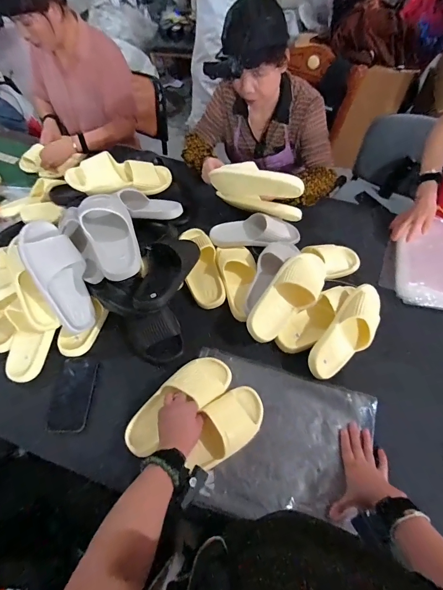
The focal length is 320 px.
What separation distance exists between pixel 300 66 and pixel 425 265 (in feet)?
3.307

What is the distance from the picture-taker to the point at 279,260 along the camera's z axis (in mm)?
795

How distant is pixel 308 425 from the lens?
0.680 m

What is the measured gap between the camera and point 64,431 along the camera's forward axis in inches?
26.32

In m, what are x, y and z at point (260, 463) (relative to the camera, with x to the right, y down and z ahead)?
(0.081, 0.346, 0.647)

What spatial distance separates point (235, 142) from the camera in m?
1.134

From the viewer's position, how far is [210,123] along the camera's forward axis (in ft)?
3.665

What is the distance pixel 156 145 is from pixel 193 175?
78.3 cm

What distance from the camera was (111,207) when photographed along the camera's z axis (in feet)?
2.396

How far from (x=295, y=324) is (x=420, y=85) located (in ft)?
7.603

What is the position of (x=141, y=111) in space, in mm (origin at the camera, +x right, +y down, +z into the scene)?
(-398, -913, 1596)

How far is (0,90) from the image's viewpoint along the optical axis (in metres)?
1.551

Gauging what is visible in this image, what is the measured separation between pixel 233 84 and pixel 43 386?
101.5 cm

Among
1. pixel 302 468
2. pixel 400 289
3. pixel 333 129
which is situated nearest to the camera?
pixel 302 468

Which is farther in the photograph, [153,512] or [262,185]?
[262,185]

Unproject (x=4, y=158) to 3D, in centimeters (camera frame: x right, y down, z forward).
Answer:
(-88.9, -55.9, 131.7)

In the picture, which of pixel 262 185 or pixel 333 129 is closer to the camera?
pixel 262 185

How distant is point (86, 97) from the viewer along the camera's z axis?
124.2cm

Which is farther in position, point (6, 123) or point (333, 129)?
point (6, 123)

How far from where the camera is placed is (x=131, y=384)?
717 mm

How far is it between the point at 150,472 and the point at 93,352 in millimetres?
357

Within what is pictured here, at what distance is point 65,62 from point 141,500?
1435mm

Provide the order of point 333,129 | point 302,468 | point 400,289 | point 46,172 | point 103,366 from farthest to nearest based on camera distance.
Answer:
point 333,129
point 46,172
point 400,289
point 103,366
point 302,468
